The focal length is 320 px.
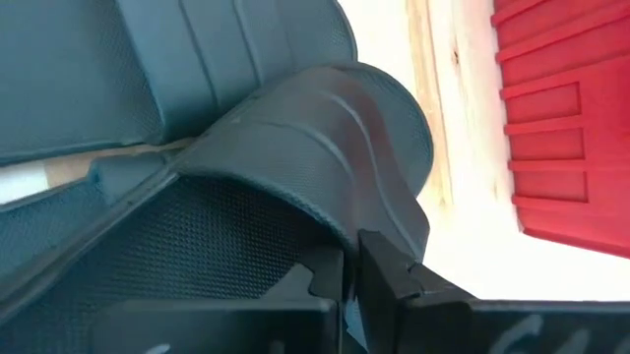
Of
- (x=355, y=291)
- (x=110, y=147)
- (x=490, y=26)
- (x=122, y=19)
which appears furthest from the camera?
(x=490, y=26)

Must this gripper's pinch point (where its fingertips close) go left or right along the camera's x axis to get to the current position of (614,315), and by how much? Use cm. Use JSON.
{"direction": "right", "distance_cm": 2.3}

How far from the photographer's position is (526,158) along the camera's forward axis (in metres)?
0.28

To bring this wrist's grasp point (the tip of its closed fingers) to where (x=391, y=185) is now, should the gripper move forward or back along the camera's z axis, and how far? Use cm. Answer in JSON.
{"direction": "forward", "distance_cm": 3.2}

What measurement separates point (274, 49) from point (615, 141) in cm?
23.0

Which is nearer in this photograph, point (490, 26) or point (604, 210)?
point (604, 210)

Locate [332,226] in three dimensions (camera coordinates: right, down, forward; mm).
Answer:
(5, 13, 90)

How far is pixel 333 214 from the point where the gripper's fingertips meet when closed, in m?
0.02

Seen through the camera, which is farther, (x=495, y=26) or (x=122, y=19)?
(x=495, y=26)

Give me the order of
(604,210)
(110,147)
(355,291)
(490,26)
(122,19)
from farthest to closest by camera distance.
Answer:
(490,26)
(604,210)
(110,147)
(122,19)
(355,291)

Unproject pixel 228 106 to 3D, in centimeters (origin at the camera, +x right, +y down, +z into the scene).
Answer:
(-3.7, -3.1, 13.7)

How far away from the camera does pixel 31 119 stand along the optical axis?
0.428 ft

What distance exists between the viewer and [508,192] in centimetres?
29.1

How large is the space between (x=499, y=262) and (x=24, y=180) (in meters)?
0.34

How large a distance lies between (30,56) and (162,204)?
0.10 m

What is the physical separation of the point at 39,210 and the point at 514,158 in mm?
337

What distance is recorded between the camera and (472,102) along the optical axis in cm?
27.3

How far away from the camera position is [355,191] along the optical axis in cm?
11.0

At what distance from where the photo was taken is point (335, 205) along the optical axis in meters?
0.09

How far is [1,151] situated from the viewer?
12.7 centimetres

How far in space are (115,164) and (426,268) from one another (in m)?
0.12

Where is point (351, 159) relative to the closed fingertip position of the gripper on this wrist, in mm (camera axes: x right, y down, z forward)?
(2, -25, 4)

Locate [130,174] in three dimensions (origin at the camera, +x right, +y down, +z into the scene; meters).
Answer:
(-0.072, -0.002, 0.122)

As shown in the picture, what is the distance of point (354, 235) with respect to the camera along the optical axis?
9.3cm

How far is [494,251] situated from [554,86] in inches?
5.68

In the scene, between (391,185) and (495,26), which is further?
(495,26)

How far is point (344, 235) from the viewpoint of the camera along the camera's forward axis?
3.54 inches
